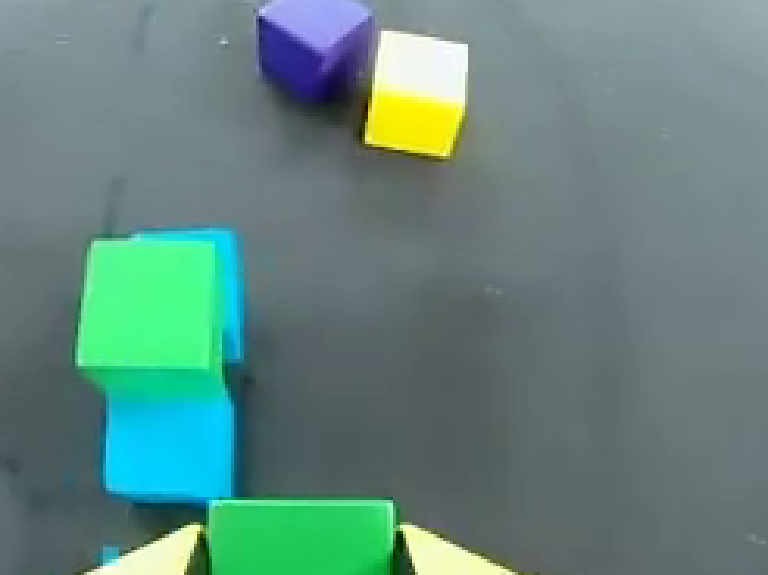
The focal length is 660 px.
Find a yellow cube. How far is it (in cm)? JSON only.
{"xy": [416, 101], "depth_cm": 20.5}
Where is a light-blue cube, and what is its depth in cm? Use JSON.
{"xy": [167, 451], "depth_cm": 15.9}
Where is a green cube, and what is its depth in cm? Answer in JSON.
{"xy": [301, 567], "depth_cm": 9.9}
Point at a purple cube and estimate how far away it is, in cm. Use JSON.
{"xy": [313, 35], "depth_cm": 21.3}
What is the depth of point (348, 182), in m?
0.225
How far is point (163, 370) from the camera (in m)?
0.138
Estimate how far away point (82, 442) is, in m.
0.188
